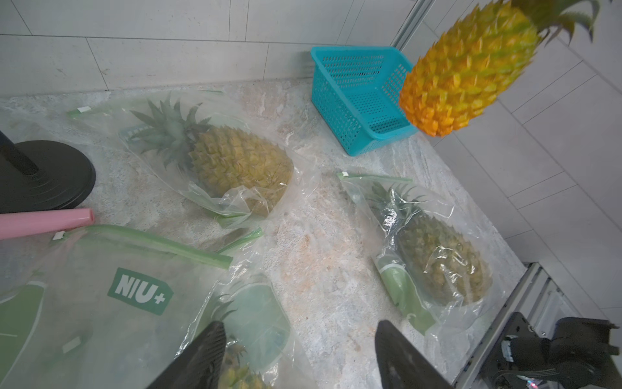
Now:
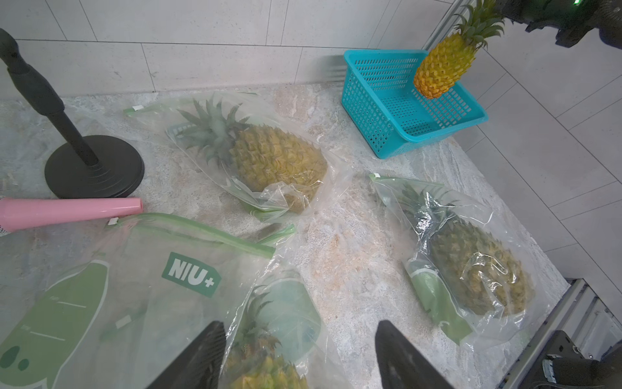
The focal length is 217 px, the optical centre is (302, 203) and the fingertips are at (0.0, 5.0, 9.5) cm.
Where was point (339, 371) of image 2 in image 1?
[306, 374]
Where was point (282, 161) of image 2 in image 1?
[244, 164]
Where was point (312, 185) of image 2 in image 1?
[276, 188]
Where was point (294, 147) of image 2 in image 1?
[257, 149]
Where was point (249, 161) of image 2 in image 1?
[210, 164]
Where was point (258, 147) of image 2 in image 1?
[218, 150]
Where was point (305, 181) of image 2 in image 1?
[269, 184]
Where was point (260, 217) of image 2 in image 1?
[222, 223]
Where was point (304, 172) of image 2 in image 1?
[266, 174]
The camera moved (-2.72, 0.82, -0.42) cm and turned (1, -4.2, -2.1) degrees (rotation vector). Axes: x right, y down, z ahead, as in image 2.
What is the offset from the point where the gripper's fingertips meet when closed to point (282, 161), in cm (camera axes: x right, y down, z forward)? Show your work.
Same point in image 1: (244, 164)
Lens distortion: small
Corrected for the turn = (244, 164) rotated by (-1, 4.2, 2.1) degrees = (262, 167)
Shift in x = 262 − 282 = -20 px
Pixels from centre = 262 − 302 = -40 px
Depth = (focal length × move right − pixels from centre × move ahead) ÷ shift = (217 × (-2.72) − (-40) × (-0.42)) ÷ (-20) = (-590.24 − 16.8) ÷ (-20) = -607.04 ÷ (-20) = 30.4 cm
Right of the camera ≈ -2.8 cm
Down from the camera ≈ -5.5 cm
From the fingertips = (right, down, depth) − fingertips = (-2.8, -5.5, 30.4) − (0.0, 5.0, 9.5) = (-2.8, -10.5, 20.9) cm
Between the fingers? no
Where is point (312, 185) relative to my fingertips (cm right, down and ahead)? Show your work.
Same point in image 1: (276, 188)
Lens distortion: small
Corrected for the turn = (276, 188) rotated by (-1, 4.2, 2.1) degrees = (293, 191)
Shift in x = 293 − 312 = -19 px
Pixels from centre = 293 − 302 = -9 px
Depth = (focal length × move right − pixels from centre × move ahead) ÷ shift = (217 × (-2.72) − (-9) × (-0.42)) ÷ (-19) = (-590.24 − 3.78) ÷ (-19) = -594.02 ÷ (-19) = 31.3 cm
Right of the camera ≈ 1.5 cm
Down from the camera ≈ -2.4 cm
From the fingertips = (right, down, depth) − fingertips = (1.5, -2.4, 31.3) − (0.0, 5.0, 9.5) = (1.5, -7.4, 21.8) cm
Between the fingers? no
